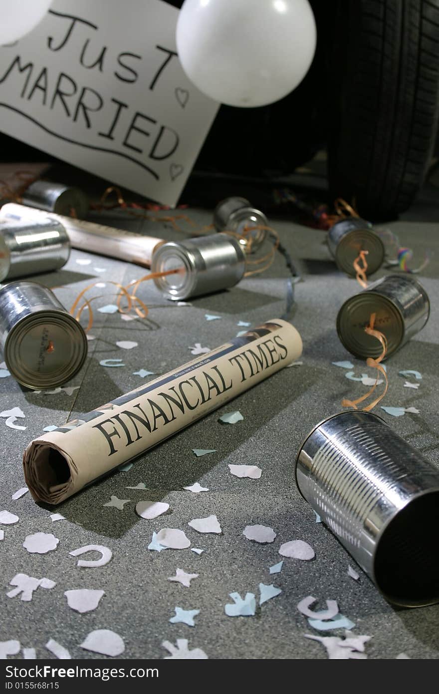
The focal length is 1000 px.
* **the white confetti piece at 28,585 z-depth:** 0.613 meters
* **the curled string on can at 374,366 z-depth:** 0.882 meters
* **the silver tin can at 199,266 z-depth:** 1.011 meters
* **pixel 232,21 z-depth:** 1.047 meters
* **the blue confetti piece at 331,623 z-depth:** 0.596 meters
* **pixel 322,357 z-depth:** 0.913 meters
